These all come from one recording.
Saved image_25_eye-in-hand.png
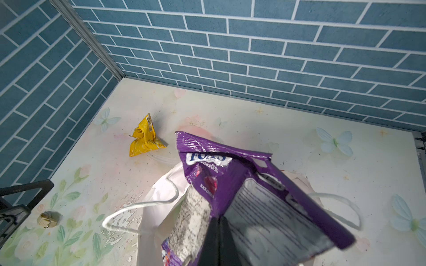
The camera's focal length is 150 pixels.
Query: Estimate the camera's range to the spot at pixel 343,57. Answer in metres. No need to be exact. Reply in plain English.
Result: The depth of the spot at pixel 343,57 is 0.37 metres.
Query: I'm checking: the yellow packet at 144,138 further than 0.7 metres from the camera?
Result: Nope
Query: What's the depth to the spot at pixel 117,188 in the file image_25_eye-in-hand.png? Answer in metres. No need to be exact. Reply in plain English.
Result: From the lens, the spot at pixel 117,188 in the file image_25_eye-in-hand.png is about 0.49 metres away.
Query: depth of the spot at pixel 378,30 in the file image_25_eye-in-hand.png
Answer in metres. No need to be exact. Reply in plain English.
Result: The distance between the lens and the spot at pixel 378,30 in the file image_25_eye-in-hand.png is 0.31 metres.
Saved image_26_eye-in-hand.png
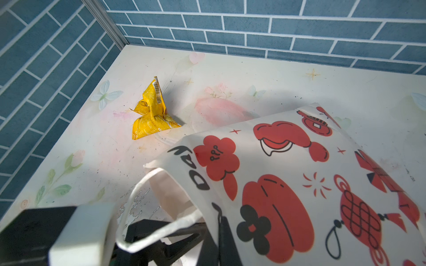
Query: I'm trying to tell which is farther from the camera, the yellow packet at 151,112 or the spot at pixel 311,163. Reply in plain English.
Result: For the yellow packet at 151,112 versus the spot at pixel 311,163, the deeper object is the yellow packet at 151,112.
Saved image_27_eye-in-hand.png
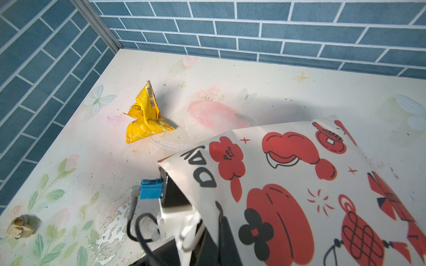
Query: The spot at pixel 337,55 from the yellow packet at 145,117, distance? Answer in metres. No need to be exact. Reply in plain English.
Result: A straight line from the spot at pixel 337,55 to the yellow packet at 145,117 would be 0.48 metres long.
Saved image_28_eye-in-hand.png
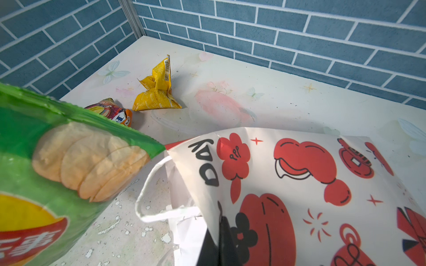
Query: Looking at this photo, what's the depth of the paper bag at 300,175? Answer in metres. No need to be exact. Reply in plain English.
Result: The depth of the paper bag at 300,175 is 0.13 metres.
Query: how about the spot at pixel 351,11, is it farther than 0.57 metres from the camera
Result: Nope
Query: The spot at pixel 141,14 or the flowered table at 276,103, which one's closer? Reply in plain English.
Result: Measured from the camera, the closer of the flowered table at 276,103 and the spot at pixel 141,14 is the flowered table at 276,103.
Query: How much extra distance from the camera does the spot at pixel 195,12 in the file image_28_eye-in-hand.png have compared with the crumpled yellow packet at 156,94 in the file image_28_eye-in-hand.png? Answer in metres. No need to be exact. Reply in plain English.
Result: The depth of the spot at pixel 195,12 in the file image_28_eye-in-hand.png minus the depth of the crumpled yellow packet at 156,94 in the file image_28_eye-in-hand.png comes out to 0.12 metres.
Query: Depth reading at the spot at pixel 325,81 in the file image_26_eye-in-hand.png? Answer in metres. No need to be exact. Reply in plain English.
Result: As far as I can tell, the spot at pixel 325,81 in the file image_26_eye-in-hand.png is 0.36 metres from the camera.
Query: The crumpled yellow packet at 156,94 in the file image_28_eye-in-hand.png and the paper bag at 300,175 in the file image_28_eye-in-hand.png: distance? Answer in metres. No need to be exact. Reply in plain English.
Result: The 3D distance between the crumpled yellow packet at 156,94 in the file image_28_eye-in-hand.png and the paper bag at 300,175 in the file image_28_eye-in-hand.png comes to 0.33 metres.
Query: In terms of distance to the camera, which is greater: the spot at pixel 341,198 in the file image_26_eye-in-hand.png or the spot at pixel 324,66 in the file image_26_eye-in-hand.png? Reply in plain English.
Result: Of the spot at pixel 341,198 in the file image_26_eye-in-hand.png and the spot at pixel 324,66 in the file image_26_eye-in-hand.png, the one farther from the camera is the spot at pixel 324,66 in the file image_26_eye-in-hand.png.
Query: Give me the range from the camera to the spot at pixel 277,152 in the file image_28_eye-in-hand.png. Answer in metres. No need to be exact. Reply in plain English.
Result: The distance between the camera and the spot at pixel 277,152 in the file image_28_eye-in-hand.png comes out to 0.14 metres.
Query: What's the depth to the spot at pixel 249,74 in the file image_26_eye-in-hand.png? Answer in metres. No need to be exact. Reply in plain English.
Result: The range from the camera to the spot at pixel 249,74 in the file image_26_eye-in-hand.png is 0.41 metres.
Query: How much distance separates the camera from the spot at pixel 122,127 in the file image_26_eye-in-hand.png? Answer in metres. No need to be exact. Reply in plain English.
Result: The spot at pixel 122,127 in the file image_26_eye-in-hand.png appears at a camera distance of 0.42 metres.
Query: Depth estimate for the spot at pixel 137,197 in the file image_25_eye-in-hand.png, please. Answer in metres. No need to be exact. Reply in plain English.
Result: The depth at the spot at pixel 137,197 in the file image_25_eye-in-hand.png is 0.47 metres.
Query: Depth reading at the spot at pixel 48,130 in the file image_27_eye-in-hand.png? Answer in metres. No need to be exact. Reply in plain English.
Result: The z-distance from the camera to the spot at pixel 48,130 in the file image_27_eye-in-hand.png is 0.48 metres.
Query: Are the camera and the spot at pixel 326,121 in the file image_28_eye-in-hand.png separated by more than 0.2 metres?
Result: Yep
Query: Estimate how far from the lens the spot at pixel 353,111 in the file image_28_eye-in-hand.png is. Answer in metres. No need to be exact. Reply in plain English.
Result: The depth at the spot at pixel 353,111 in the file image_28_eye-in-hand.png is 0.35 metres.
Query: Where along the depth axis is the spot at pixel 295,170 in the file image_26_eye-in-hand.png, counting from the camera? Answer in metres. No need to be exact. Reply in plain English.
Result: Relative to the camera, the spot at pixel 295,170 in the file image_26_eye-in-hand.png sits at a depth of 0.14 metres.
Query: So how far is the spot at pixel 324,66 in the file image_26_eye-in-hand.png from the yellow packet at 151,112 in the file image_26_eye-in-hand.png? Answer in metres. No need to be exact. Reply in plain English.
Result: The estimated distance from the yellow packet at 151,112 in the file image_26_eye-in-hand.png to the spot at pixel 324,66 in the file image_26_eye-in-hand.png is 0.43 metres.
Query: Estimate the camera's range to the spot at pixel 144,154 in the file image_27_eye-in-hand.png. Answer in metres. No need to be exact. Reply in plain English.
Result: From where the picture was taken, the spot at pixel 144,154 in the file image_27_eye-in-hand.png is about 0.37 metres away.
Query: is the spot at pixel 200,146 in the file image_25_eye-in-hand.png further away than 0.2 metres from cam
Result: Nope
